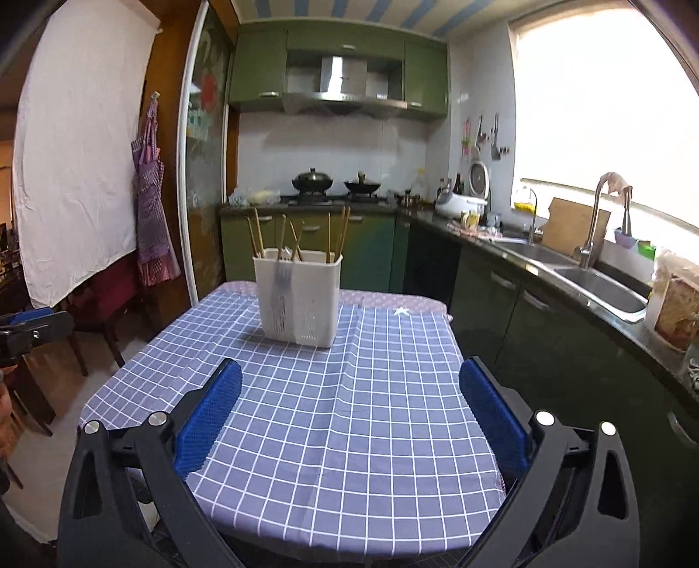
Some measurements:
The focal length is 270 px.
How far is the utensil holder at pixel (298, 297) from where the picture was taken? Answer: The utensil holder at pixel (298, 297) sits about 43.4 centimeters away.
